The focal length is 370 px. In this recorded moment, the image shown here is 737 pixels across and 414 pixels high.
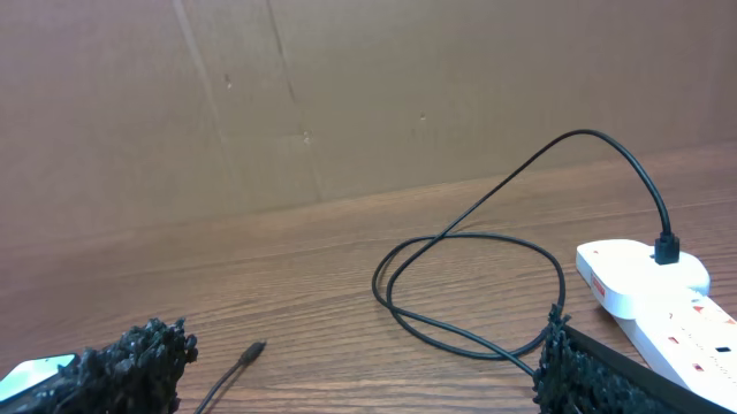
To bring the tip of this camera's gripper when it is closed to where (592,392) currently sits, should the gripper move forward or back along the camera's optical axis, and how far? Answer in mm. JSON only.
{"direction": "back", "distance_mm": 19}

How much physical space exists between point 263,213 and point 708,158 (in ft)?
2.256

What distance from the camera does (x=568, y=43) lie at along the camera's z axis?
1.712 feet

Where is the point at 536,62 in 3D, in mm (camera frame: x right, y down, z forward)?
(247, -207, 537)

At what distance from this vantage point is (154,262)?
23.00 inches

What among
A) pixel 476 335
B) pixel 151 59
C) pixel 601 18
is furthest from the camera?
pixel 151 59

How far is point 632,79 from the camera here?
0.533 meters

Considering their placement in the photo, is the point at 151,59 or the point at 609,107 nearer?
the point at 609,107

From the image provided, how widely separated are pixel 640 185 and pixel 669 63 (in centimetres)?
18.8

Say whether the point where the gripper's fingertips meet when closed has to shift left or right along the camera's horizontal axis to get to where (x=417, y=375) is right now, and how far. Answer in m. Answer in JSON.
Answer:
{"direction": "right", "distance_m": 0.043}

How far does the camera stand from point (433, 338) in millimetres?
331

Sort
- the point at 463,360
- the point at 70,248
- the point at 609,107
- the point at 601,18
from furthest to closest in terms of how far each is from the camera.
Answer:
the point at 70,248 → the point at 609,107 → the point at 601,18 → the point at 463,360

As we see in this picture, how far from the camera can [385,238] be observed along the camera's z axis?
1.661 ft

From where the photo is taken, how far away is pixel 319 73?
576mm

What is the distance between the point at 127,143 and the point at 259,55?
0.299m

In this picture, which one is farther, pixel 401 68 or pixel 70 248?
pixel 70 248

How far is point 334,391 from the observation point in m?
0.304

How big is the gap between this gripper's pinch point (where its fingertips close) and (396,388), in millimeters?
230

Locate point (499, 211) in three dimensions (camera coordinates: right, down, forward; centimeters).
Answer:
(18.2, 0.8, 50.6)

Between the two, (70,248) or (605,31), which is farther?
(70,248)

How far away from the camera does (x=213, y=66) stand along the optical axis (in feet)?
1.932

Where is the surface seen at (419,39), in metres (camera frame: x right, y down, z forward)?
(0.079, -0.241, 0.541)

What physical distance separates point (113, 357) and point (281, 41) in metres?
0.570

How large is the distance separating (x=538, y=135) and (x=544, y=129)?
0.038 ft

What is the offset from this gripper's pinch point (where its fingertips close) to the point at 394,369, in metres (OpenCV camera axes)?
(0.025, 0.103, 0.217)

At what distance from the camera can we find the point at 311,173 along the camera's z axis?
64.5 centimetres

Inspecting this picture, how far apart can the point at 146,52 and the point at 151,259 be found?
0.332 m
